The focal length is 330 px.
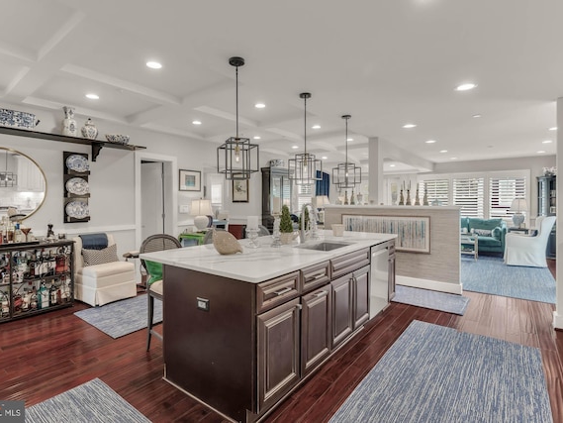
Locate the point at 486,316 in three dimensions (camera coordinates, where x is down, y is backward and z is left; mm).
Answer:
(1194, -3766, -2328)

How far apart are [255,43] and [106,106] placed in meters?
3.03

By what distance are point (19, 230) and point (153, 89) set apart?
7.38 feet

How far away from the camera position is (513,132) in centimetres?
564

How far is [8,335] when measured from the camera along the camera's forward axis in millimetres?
3158

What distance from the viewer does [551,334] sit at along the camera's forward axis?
328 centimetres

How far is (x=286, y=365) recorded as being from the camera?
2.10m

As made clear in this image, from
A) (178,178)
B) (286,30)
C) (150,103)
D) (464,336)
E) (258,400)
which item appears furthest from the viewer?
(178,178)

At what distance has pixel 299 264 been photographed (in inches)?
85.8

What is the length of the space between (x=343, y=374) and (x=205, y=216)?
3788 millimetres

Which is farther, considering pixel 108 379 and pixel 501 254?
pixel 501 254

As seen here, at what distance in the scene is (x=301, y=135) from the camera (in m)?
6.38

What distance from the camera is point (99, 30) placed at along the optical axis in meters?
2.37

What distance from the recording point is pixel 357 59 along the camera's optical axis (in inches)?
107

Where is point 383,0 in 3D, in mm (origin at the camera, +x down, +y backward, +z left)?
(-1230, -1915, -593)

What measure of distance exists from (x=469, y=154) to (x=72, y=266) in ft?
29.1

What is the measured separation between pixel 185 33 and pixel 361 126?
3.48 metres

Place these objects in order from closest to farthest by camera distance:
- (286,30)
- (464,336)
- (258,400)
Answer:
(258,400)
(286,30)
(464,336)

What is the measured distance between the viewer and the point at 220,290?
1964 millimetres

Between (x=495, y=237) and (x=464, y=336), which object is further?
(x=495, y=237)

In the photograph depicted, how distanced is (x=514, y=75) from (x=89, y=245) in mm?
5293

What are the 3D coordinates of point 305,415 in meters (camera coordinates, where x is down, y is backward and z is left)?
(1.25, -2.00, -0.14)
